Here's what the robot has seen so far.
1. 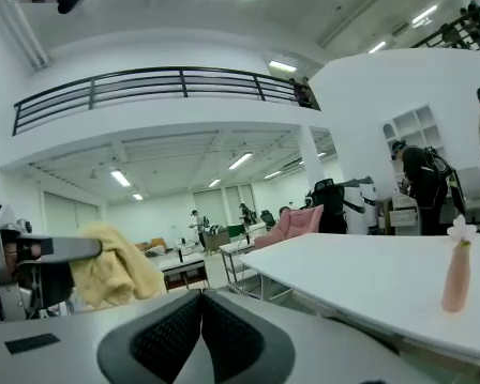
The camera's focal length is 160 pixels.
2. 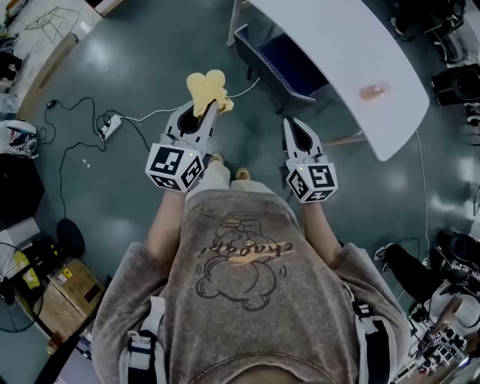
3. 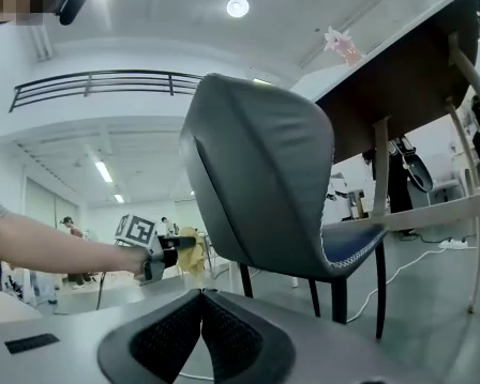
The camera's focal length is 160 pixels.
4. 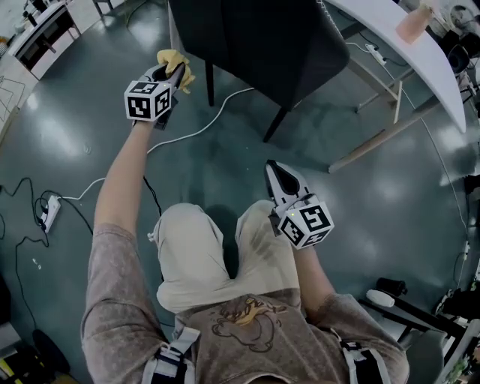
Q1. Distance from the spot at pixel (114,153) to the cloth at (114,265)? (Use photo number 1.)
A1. Best guess: 11.4 ft.

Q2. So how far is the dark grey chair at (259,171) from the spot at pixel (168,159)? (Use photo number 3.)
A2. About 14.6 ft, straight-line.

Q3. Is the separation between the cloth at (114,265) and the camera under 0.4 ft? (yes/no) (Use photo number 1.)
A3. no

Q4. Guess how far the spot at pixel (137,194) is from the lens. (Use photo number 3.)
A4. It's roughly 19.3 ft from the lens.

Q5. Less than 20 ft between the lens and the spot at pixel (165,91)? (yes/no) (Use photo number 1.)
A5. yes

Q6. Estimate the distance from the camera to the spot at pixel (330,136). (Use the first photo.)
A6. Maybe 15.9 ft.

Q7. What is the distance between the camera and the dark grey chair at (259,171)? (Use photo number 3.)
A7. It's about 0.8 ft away.

